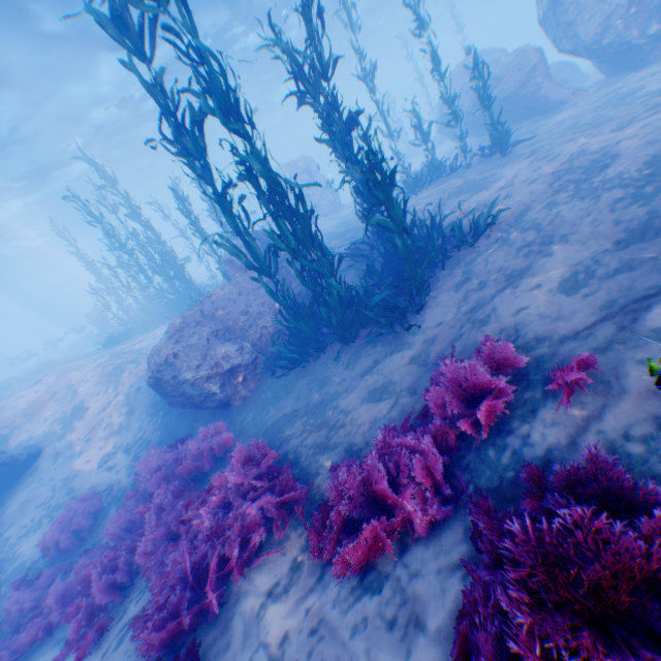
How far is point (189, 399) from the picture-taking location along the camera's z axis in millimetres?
8758

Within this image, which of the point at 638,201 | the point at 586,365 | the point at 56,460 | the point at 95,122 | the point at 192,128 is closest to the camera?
the point at 586,365

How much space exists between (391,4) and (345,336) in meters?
39.5

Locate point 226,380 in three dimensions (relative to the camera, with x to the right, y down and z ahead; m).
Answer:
(-2.66, 1.28, 8.48)

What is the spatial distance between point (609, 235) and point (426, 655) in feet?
16.6

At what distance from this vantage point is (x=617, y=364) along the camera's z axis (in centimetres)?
287

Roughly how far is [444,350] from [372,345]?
1979 mm

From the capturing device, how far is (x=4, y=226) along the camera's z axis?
3022cm

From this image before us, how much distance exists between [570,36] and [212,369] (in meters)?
16.6

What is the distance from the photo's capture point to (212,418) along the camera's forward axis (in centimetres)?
852

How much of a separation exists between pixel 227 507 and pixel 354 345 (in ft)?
12.9

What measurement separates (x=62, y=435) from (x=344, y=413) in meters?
11.2

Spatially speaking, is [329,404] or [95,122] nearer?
[329,404]

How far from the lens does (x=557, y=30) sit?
39.5ft

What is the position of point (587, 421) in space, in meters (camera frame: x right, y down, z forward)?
(2.06, 0.73, 2.65)

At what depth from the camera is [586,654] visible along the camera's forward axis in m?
1.34

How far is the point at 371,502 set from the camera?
10.9 ft

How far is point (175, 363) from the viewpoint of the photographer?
335 inches

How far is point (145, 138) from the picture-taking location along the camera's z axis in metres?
29.1

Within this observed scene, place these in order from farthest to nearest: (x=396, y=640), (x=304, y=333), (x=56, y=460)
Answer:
(x=56, y=460), (x=304, y=333), (x=396, y=640)

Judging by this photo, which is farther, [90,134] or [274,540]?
[90,134]

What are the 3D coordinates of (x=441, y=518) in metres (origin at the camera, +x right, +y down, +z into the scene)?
(0.97, 1.65, 2.89)

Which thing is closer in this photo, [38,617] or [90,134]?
[38,617]
